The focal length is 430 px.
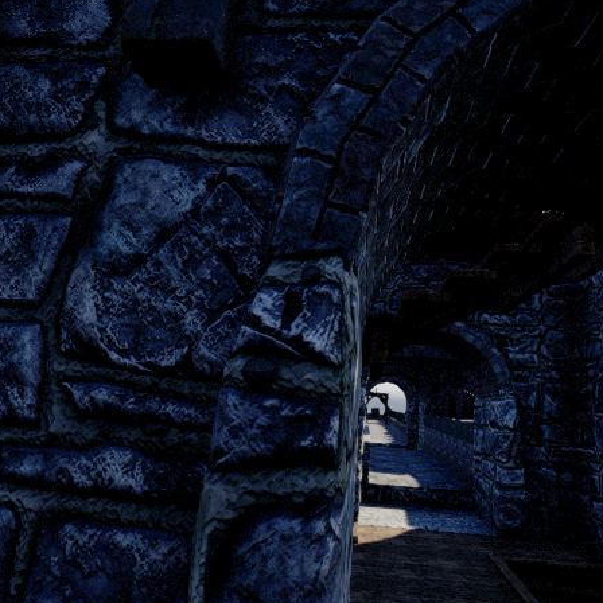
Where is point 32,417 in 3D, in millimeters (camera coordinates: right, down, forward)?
(-902, 402, 1512)

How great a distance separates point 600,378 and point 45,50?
9.04 m

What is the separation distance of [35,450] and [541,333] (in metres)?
9.50

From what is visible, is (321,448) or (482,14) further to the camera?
(482,14)

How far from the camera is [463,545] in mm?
7275

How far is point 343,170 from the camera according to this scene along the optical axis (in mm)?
1471

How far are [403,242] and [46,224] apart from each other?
2.07m

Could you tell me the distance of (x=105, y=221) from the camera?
1649mm

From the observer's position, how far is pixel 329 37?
66.7 inches

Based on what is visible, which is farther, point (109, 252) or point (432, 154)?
point (432, 154)

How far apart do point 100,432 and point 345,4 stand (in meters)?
1.78

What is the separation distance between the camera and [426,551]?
6935 mm

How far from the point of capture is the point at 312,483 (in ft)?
3.77

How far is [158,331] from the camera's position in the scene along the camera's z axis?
1.52 m

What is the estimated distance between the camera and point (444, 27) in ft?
5.02

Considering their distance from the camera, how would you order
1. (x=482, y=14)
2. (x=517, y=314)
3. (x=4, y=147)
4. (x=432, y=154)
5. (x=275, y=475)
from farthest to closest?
(x=517, y=314) > (x=432, y=154) > (x=4, y=147) > (x=482, y=14) > (x=275, y=475)

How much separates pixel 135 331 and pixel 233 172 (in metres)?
0.66

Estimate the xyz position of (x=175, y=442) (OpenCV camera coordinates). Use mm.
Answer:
(-408, 467, 1418)

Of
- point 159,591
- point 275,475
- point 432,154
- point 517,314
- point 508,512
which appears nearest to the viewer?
point 275,475

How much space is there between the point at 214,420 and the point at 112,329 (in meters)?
0.53

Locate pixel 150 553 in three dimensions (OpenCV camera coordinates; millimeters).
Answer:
(-476, 804, 1345)

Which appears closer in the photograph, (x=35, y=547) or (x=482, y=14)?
(x=35, y=547)

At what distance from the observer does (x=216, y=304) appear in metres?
1.51
